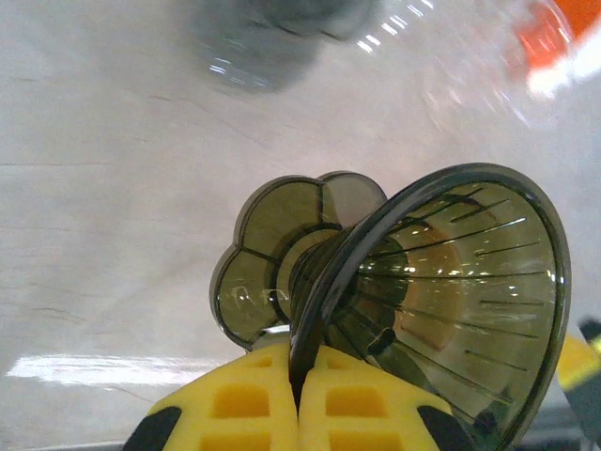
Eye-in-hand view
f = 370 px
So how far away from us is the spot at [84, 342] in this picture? about 22.9cm
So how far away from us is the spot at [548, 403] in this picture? about 45.7cm
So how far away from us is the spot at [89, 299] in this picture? about 23.0cm
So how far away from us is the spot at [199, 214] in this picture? about 25.8cm
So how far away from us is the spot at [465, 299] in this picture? about 14.4cm
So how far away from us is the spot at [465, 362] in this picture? about 13.9cm
